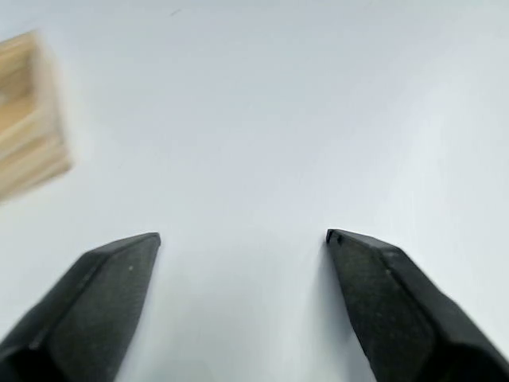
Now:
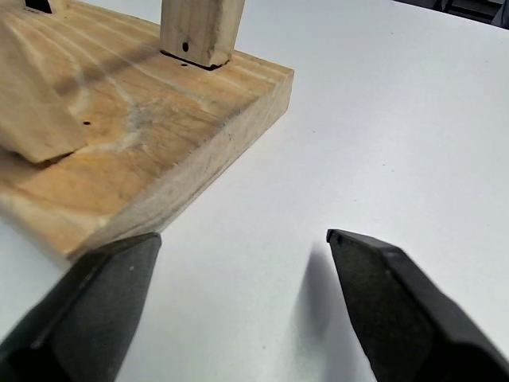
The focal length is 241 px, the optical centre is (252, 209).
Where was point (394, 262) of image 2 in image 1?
on the gripper
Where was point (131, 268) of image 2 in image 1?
on the gripper
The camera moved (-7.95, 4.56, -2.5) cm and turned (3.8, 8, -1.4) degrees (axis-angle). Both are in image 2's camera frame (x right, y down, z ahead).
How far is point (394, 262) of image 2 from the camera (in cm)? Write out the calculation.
Match in image 1: it moves with the camera, so can't triangulate
Depth ≈ 6.6 cm
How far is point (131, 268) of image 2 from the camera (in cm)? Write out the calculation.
Match in image 1: it moves with the camera, so can't triangulate
Depth ≈ 7.5 cm
